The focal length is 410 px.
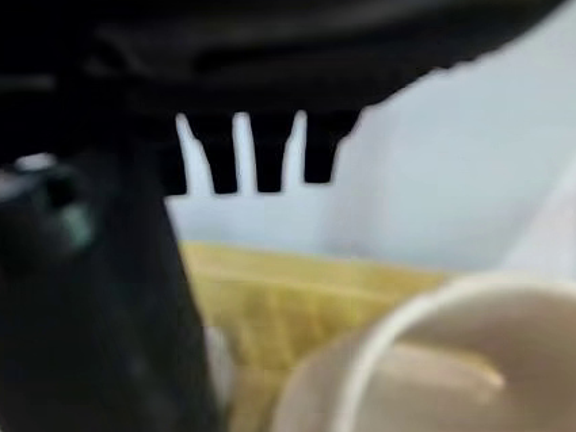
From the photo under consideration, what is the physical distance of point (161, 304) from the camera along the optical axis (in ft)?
0.214

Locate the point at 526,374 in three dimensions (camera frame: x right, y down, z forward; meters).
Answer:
(0.077, 0.051, 0.141)

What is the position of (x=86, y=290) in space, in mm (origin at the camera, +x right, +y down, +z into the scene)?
(-28, 10, 55)

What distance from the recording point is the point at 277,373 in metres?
0.243

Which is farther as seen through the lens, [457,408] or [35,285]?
[457,408]

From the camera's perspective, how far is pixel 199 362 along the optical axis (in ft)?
0.250

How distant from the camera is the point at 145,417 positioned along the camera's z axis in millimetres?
65

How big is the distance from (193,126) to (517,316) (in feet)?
0.328

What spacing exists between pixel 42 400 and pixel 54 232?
1.03 inches

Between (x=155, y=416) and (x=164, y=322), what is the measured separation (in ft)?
0.048

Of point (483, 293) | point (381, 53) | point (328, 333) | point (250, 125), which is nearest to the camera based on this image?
point (381, 53)

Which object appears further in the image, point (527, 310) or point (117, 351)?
point (527, 310)

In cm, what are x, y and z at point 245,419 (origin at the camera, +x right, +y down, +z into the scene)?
(-2.0, 9.5, 19.9)

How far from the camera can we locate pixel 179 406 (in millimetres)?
70

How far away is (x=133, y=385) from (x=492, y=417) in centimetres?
11.6

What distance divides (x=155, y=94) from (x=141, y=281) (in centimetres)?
2.8

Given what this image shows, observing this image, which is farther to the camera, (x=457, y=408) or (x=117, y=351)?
(x=457, y=408)

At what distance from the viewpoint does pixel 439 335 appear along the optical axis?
14.0 cm

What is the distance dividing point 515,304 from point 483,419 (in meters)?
0.046

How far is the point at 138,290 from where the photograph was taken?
61mm

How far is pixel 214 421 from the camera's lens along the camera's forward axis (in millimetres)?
84

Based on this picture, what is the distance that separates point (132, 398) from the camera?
6.2 cm

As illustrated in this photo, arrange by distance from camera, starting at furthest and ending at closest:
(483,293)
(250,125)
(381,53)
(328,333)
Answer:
(328,333)
(250,125)
(483,293)
(381,53)
